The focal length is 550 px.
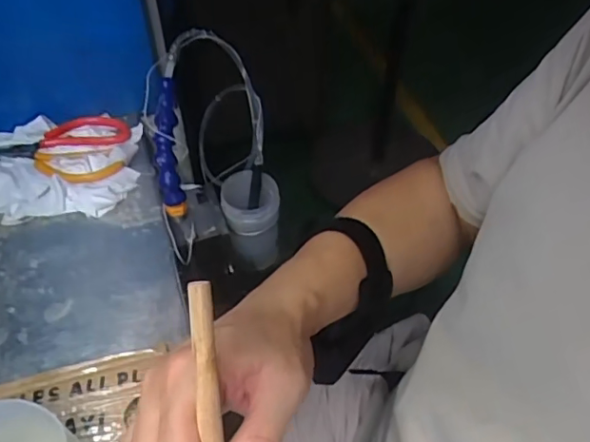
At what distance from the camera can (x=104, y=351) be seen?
20.19 inches

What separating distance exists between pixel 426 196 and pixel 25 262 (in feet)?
1.356

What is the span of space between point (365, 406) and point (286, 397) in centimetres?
32.9

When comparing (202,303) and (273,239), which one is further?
(273,239)

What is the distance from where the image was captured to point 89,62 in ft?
2.527

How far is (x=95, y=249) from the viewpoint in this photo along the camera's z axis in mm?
592

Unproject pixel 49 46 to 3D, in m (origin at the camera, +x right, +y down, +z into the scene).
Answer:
(-0.320, -0.229, 0.730)

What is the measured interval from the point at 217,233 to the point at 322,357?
12.89 inches

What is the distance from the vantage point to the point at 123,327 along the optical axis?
0.530m

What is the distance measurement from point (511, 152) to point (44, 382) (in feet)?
1.374

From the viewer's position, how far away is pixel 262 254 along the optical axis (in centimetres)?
76.0

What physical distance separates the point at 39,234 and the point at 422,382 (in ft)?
1.481

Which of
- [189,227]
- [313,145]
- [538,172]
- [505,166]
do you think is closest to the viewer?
[538,172]

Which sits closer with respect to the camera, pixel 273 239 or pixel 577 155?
pixel 577 155

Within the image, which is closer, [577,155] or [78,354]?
[577,155]

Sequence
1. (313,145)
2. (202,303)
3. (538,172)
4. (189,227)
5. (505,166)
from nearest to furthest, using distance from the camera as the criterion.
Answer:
(202,303) < (538,172) < (505,166) < (189,227) < (313,145)

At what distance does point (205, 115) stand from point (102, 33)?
193mm

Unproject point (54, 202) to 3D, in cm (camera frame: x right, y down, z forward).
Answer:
(-26.9, -2.0, 62.7)

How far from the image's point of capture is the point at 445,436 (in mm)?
321

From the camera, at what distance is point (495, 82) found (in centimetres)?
154.0

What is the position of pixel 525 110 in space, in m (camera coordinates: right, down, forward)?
(0.135, -0.065, 0.320)

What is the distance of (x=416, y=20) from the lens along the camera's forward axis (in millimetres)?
1351

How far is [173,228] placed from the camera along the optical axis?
66.2 centimetres
